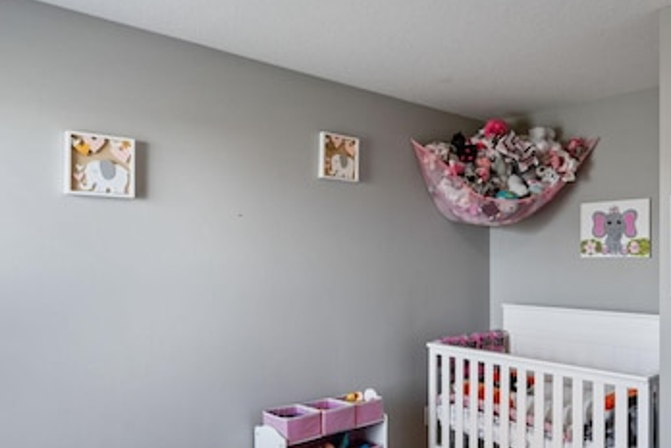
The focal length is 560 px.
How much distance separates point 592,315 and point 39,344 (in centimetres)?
277

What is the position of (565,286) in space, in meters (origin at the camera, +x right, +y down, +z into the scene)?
(1.48, 0.40, 3.37)

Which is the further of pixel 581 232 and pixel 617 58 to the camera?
pixel 581 232

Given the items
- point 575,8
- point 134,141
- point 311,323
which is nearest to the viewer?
point 575,8

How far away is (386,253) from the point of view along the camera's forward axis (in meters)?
3.35

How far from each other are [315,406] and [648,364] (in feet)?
6.06

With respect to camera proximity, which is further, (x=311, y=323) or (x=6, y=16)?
(x=311, y=323)

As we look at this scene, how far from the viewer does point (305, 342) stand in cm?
301

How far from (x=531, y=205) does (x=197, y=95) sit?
75.8 inches

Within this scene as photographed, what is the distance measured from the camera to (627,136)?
3.10 m

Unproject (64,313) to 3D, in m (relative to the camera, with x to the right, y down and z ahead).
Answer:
(-1.04, 0.36, 2.39)

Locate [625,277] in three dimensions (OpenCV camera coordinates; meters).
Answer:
(1.72, 0.31, 3.07)

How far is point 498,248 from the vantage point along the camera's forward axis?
12.6ft

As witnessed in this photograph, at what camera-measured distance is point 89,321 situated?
243 centimetres

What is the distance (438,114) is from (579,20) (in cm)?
146

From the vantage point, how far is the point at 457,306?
3.65 metres

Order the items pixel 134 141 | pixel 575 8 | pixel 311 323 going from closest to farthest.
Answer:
pixel 575 8, pixel 134 141, pixel 311 323

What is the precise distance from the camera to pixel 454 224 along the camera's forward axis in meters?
3.67

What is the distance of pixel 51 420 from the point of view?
2.33m

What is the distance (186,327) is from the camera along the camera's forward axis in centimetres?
265

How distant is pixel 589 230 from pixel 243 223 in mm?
2040

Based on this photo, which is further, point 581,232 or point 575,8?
point 581,232

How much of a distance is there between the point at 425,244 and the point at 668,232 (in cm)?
169
